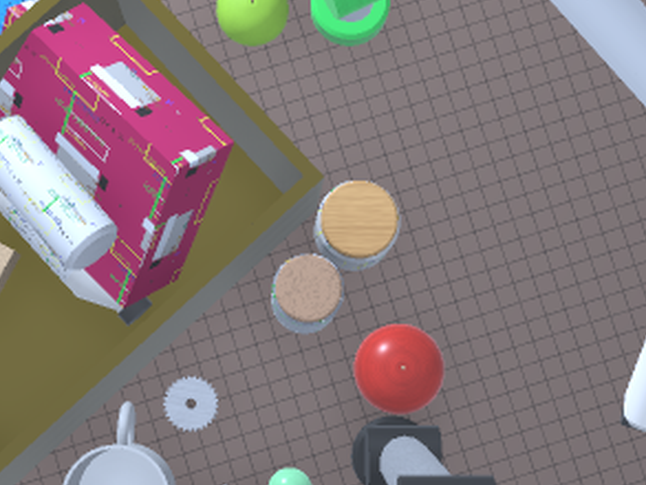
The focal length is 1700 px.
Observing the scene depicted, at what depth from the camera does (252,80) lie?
61.91 inches

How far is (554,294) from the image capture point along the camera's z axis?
1562mm

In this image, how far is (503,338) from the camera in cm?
155.6

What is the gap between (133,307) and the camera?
4.915 ft

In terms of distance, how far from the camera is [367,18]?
60.89 inches

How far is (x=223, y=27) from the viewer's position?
5.045 ft
